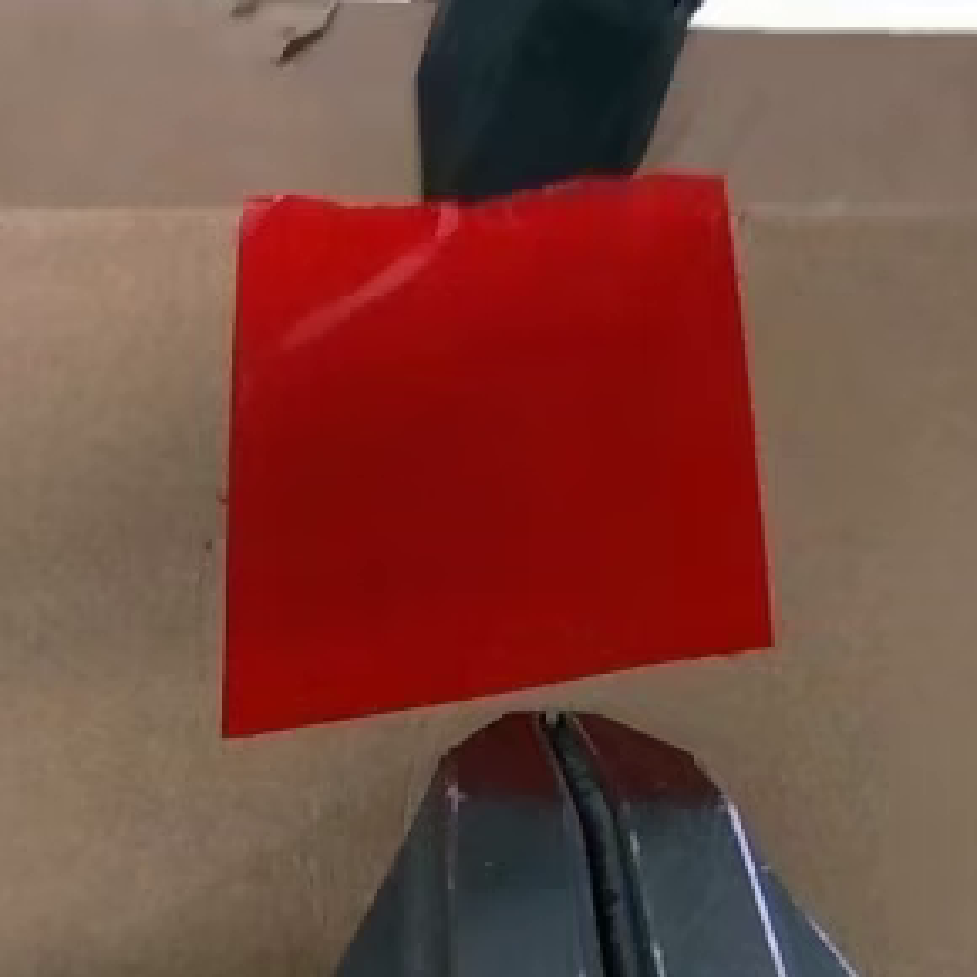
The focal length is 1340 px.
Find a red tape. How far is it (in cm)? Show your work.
Position in the image: (493, 453)
Endpoints: (231, 469), (752, 437)
Span in the image = √((752 − 231)² + (469 − 437)²) = 522 px
True span ≈ 4.5 cm
Distance from the camera = focal length × true span / span in the image = 1340 × 4.5 / 522 = 11.6 cm
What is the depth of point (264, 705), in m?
0.108
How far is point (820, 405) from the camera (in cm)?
11.6
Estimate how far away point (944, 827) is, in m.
0.105
